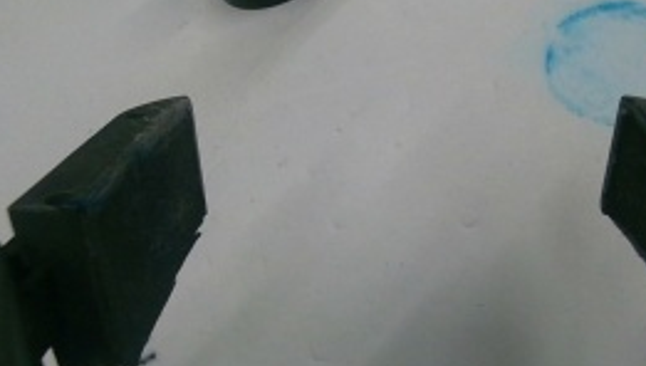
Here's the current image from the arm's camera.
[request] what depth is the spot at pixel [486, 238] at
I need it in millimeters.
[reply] 135 mm.
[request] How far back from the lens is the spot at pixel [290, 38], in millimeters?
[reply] 200 mm.
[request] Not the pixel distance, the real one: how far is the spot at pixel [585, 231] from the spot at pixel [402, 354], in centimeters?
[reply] 5.4 cm.
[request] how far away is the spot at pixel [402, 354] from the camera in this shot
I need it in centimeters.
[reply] 12.7 cm.
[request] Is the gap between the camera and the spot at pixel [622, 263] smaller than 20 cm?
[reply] Yep.
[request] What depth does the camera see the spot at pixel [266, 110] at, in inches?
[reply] 7.2 in.
